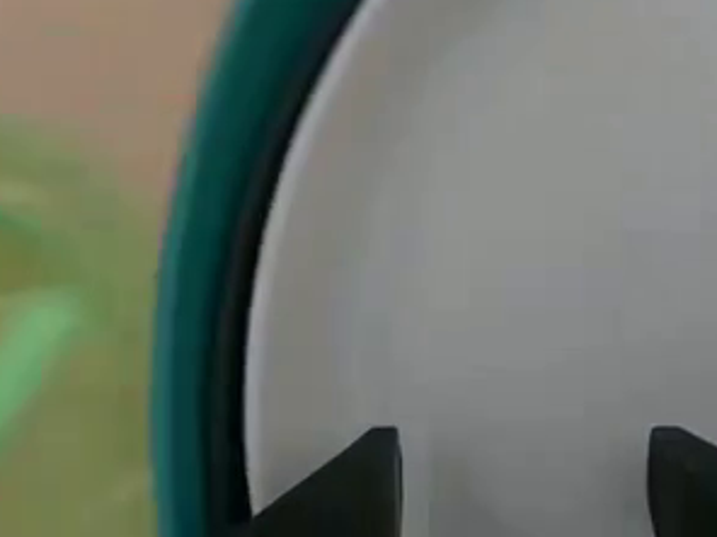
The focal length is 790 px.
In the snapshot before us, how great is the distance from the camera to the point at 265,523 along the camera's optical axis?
75mm

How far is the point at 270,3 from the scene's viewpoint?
0.126 metres

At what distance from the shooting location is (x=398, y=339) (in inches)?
4.89

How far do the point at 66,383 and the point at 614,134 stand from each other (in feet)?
0.377

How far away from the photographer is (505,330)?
0.399 ft

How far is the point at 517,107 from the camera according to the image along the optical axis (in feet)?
0.405

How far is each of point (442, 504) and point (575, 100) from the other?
67mm

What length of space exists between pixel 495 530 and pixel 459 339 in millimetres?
31

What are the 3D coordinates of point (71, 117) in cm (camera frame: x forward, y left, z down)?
(17.5, 5.9, -3.1)

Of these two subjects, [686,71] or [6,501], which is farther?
[6,501]

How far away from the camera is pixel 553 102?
0.403 ft

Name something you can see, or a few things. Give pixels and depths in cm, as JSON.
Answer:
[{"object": "white plate", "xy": [664, 170], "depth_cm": 11.9}]

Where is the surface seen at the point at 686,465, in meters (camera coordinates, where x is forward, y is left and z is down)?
(0.089, -0.040, 0.024)

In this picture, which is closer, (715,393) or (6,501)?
(715,393)

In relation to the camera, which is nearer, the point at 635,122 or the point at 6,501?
the point at 635,122

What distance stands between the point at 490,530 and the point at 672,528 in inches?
1.33

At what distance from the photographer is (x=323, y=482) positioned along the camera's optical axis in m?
0.086

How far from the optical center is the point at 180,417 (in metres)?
0.125
